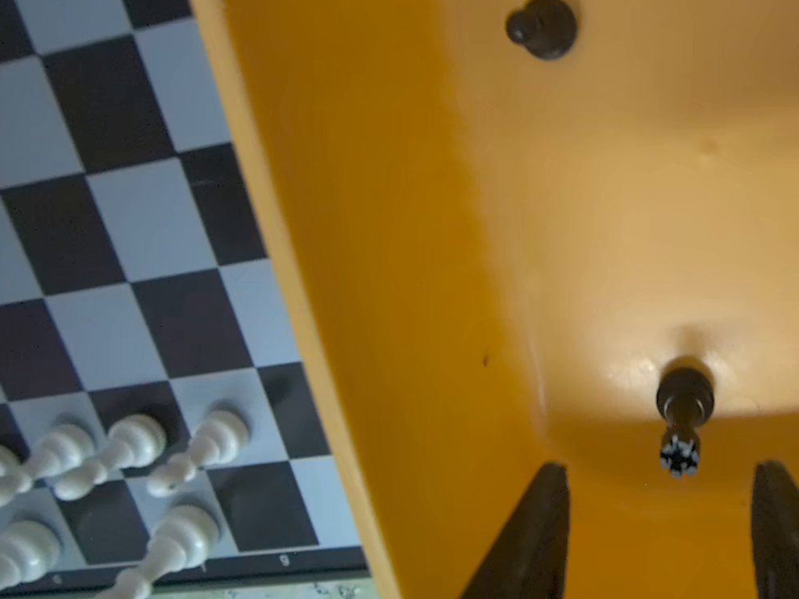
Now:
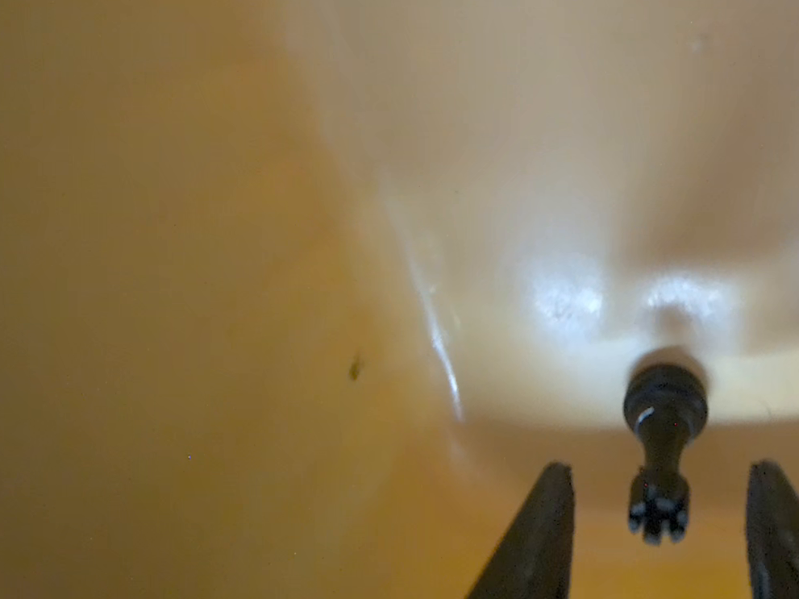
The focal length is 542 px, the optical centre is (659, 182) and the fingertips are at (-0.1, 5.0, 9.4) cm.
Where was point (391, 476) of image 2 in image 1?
[500, 439]
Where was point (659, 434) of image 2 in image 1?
[680, 410]
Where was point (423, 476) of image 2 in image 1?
[516, 439]
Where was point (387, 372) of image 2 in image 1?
[503, 366]
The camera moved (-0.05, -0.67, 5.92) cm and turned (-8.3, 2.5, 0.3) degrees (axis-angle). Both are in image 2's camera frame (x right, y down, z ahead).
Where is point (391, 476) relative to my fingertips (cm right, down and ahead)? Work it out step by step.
Same point in image 1: (500, 439)
Lens distortion: small
Corrected for the turn = (500, 439) rotated by (8.3, -2.5, -0.3) degrees = (485, 352)
Shift in y = 352 − 476 = -124 px
Pixels from centre = 352 − 182 = 170 px
Depth = (focal length × move down − pixels from centre × move ahead) / shift = (542 × (-0.67) − 170 × 5.92) / (-124) = (-363.14 − 1006.4) / (-124) = -1369.54 / (-124) = 11.0 cm
Right of the camera ≈ -5.4 cm
Down from the camera ≈ 5.5 cm
From the fingertips = (right, down, depth) − fingertips = (-5.4, 5.5, 11.0) − (-0.1, 5.0, 9.4) = (-5.3, 0.5, 1.6) cm
Between the fingers? no
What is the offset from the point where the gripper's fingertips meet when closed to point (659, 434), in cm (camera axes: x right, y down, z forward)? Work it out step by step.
Same point in image 1: (680, 410)
Lens distortion: small
Corrected for the turn = (680, 410) rotated by (8.3, -2.5, -0.3) degrees = (657, 322)
Shift in y = 322 − 434 = -112 px
Pixels from centre = 322 − 182 = 140 px
Depth = (focal length × move down − pixels from centre × move ahead) / shift = (542 × (-0.67) − 140 × 5.92) / (-112) = (-363.14 − 828.8) / (-112) = -1191.94 / (-112) = 10.6 cm
Right of the camera ≈ 0.0 cm
Down from the camera ≈ 4.6 cm
From the fingertips = (right, down, depth) − fingertips = (0.0, 4.6, 10.6) − (-0.1, 5.0, 9.4) = (0.1, -0.4, 1.2) cm
Between the fingers? maybe
